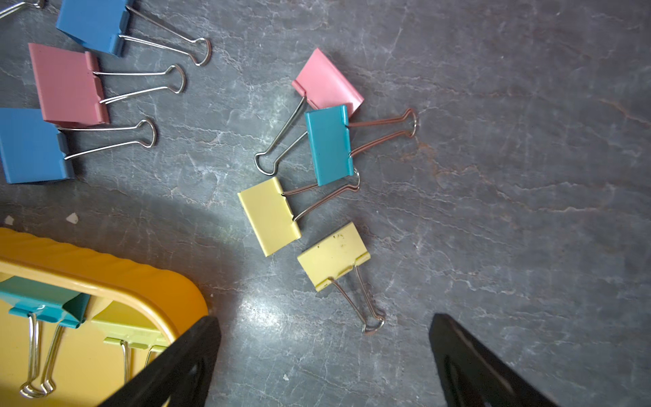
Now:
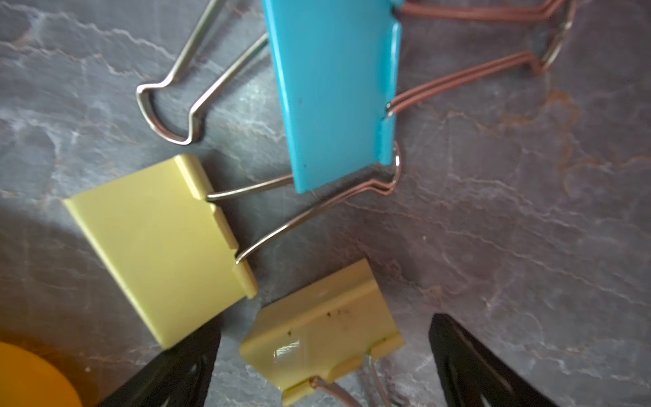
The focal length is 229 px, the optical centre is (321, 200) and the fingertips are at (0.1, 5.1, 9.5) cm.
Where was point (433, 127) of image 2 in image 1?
[372, 161]
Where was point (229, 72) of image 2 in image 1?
[290, 146]
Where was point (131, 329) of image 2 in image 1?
[236, 269]
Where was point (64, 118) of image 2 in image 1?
[223, 168]
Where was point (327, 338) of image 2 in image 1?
[335, 252]
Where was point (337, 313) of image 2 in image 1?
[337, 236]
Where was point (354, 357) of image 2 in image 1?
[348, 267]
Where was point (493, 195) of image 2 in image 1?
[405, 189]
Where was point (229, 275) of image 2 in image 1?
[290, 227]
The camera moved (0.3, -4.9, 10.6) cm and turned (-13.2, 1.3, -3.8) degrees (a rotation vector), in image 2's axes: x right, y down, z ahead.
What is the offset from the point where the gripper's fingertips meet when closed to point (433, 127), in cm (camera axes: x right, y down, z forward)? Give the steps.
In image 1: (372, 161)
Lens distortion: small
Without the rotation = (372, 161) rotated by (13.2, -1.3, 3.8) degrees = (374, 107)
Shift in x = 374 − 433 = -59 px
Pixels from centre = 374 − 321 = 53 px
Depth = (focal length × move right − pixels from centre × move ahead) / shift = (229 × 0.3 − 53 × 10.6) / (-59) = (68.7 − 561.8) / (-59) = -493.1 / (-59) = 8.4 cm
Right of the camera ≈ 4.1 cm
Down from the camera ≈ -2.5 cm
From the fingertips = (right, down, depth) − fingertips = (4.1, -2.5, 8.4) − (0.1, 5.1, 9.5) = (4.0, -7.6, -1.1) cm
Is that point where the fingertips would close? no
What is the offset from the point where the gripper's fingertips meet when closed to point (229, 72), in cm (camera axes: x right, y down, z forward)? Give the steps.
In image 1: (290, 146)
Lens distortion: small
Without the rotation = (290, 146) rotated by (13.2, -1.3, 3.8) degrees = (288, 83)
Shift in x = 288 − 229 = 59 px
Pixels from centre = 288 − 321 = -33 px
Depth = (focal length × move right − pixels from centre × move ahead) / shift = (229 × 0.3 − (-33) × 10.6) / 59 = (68.7 − (-349.8)) / 59 = 418.5 / 59 = 7.1 cm
Right of the camera ≈ -2.9 cm
Down from the camera ≈ -3.7 cm
From the fingertips = (right, down, depth) − fingertips = (-2.9, -3.7, 7.1) − (0.1, 5.1, 9.5) = (-3.0, -8.8, -2.4) cm
Is that point where the fingertips would close? no
